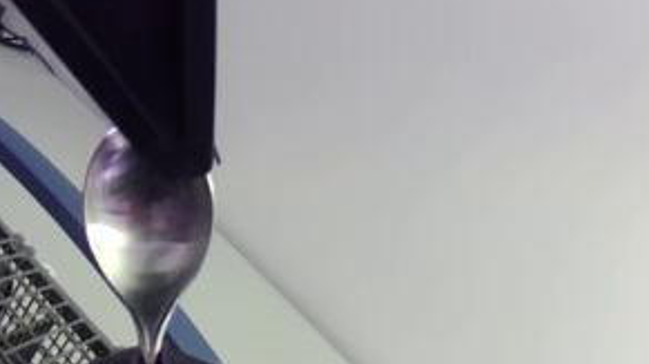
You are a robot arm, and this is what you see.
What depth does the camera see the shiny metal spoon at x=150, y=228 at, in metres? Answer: Roughly 0.101 metres.
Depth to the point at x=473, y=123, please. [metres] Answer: Roughly 0.707 metres.
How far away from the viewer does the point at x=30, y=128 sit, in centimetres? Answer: Roughly 64.9 centimetres.
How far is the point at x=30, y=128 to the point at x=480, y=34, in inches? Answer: Roughly 26.6 inches.
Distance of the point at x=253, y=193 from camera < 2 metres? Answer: Yep.
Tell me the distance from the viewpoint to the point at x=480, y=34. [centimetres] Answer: Roughly 69.8 centimetres.
